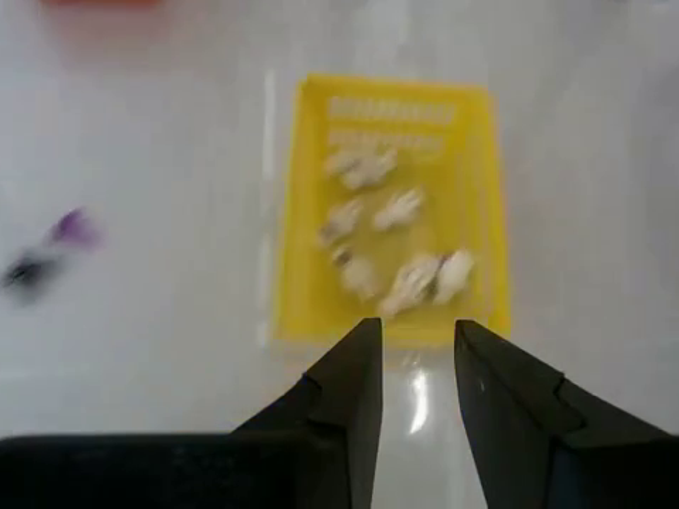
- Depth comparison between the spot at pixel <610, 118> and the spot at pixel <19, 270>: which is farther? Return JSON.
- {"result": "spot at pixel <610, 118>"}
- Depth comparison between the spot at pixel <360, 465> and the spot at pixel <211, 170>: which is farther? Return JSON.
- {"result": "spot at pixel <211, 170>"}
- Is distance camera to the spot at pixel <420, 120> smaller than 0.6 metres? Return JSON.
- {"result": true}
